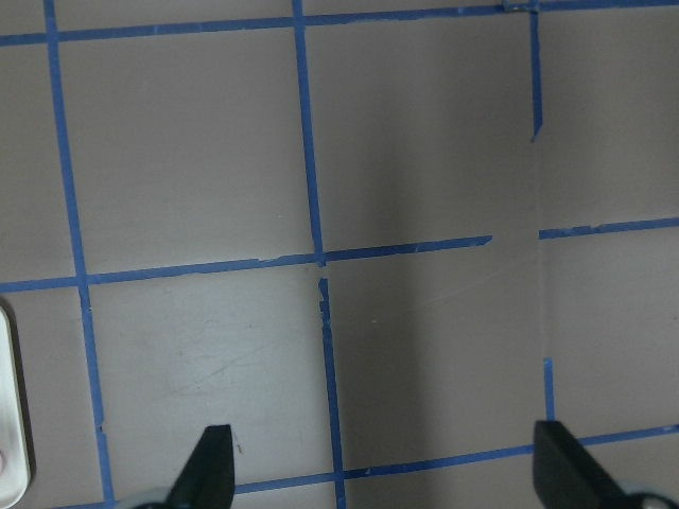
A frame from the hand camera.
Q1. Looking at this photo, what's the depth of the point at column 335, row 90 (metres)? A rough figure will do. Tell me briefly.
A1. About 0.50 metres.

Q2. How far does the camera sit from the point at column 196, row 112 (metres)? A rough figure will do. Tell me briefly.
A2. Approximately 0.49 metres.

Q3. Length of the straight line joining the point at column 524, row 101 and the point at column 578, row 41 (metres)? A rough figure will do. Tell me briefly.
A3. approx 0.09 metres

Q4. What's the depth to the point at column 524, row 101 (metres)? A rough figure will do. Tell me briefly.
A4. The depth is 0.52 metres.

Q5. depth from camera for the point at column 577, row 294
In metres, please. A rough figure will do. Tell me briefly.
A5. Maybe 0.54 metres.

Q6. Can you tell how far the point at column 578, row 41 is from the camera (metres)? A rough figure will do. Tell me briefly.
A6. Roughly 0.52 metres from the viewpoint.

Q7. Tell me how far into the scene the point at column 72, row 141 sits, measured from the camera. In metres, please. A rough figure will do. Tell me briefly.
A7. That's 0.48 metres.

